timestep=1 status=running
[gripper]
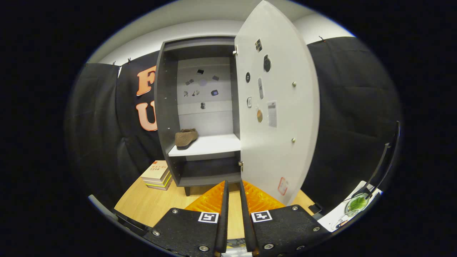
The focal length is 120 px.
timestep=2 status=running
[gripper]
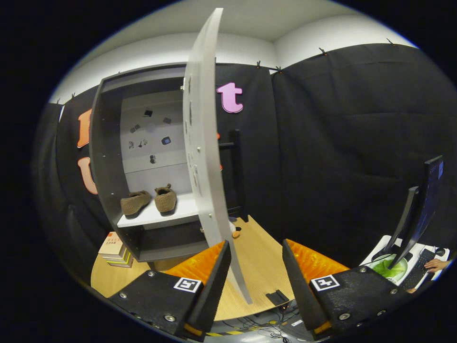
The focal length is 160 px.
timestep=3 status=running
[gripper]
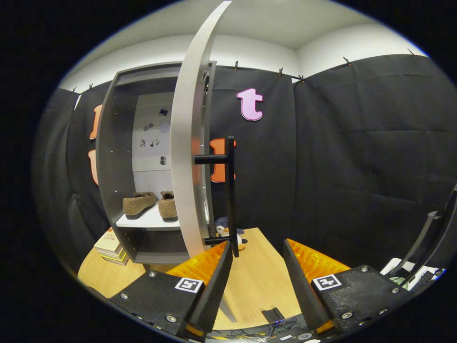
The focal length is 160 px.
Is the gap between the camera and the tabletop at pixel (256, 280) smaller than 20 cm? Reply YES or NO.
NO

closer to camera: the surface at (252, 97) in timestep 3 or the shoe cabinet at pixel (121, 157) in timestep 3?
the shoe cabinet at pixel (121, 157) in timestep 3

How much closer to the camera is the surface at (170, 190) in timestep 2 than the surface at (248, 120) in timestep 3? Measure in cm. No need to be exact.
50 cm

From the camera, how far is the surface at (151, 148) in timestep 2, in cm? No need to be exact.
around 70 cm

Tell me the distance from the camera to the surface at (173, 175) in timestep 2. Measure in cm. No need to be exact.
around 75 cm

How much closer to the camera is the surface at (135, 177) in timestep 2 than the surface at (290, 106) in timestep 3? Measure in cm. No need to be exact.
45 cm

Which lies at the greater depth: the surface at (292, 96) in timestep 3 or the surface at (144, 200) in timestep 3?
the surface at (292, 96) in timestep 3

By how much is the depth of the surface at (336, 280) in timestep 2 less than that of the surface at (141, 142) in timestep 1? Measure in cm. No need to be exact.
58 cm

